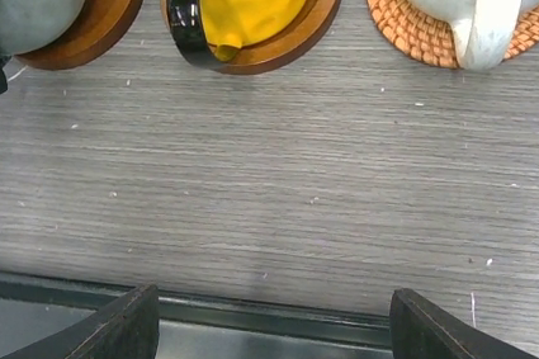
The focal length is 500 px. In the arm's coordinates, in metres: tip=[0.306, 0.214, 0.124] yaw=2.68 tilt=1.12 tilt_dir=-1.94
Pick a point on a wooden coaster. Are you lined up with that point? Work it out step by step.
Wooden coaster: pixel (103, 5)
Spot straight below the gripper: (312, 321)
Error right in the image ~ -0.127 m
Error up in the image ~ 0.193 m
Image right, in the arm's axes = (cos(yaw), sin(yaw)) = (cos(2.68), sin(2.68)) = (-0.895, 0.445)
Image up, in the arm's axes = (-sin(yaw), cos(yaw)) = (-0.445, -0.895)
Move = error right * image right + error up * image up = -0.127 * (-0.895, 0.445) + 0.193 * (-0.445, -0.895) = (0.028, -0.229) m
New position = tip + move = (0.306, 0.214) + (0.028, -0.229) = (0.334, -0.015) m
Length of the move = sqrt(0.028**2 + (-0.229)**2) = 0.231 m
Lined up (within 0.02 m)? 0.231 >= 0.02, so no
